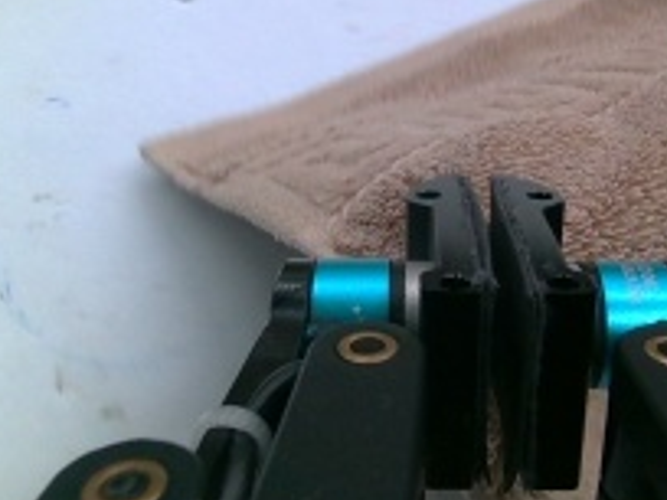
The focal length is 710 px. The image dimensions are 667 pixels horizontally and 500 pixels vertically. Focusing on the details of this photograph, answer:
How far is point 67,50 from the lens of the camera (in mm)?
230

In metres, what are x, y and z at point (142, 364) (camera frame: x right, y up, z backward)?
(-0.045, -0.027, -0.177)

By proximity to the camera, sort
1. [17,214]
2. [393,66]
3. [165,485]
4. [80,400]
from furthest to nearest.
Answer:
[393,66], [17,214], [80,400], [165,485]

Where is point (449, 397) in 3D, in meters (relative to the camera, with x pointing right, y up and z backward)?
(0.014, -0.017, -0.084)

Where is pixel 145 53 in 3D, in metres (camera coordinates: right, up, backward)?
(-0.060, 0.063, -0.231)

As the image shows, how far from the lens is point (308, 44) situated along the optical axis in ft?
0.77

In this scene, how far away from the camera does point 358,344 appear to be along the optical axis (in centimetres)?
7.5

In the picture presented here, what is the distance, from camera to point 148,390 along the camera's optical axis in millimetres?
174

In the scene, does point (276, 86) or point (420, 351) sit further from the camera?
point (276, 86)

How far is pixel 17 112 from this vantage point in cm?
21.6

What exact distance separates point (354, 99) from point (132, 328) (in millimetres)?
92

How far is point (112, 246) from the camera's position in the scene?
0.19 m

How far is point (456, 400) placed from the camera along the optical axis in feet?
0.28

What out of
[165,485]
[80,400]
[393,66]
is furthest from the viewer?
[393,66]

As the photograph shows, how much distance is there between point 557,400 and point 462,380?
0.01 meters

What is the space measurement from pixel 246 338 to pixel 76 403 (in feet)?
0.13

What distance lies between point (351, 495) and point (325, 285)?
36 mm

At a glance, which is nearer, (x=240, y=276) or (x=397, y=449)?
(x=397, y=449)

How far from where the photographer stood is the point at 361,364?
0.07 metres

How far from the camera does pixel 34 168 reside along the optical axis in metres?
0.21

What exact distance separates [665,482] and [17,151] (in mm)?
195

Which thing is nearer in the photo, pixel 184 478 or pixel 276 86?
pixel 184 478

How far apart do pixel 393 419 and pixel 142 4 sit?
21.6 cm
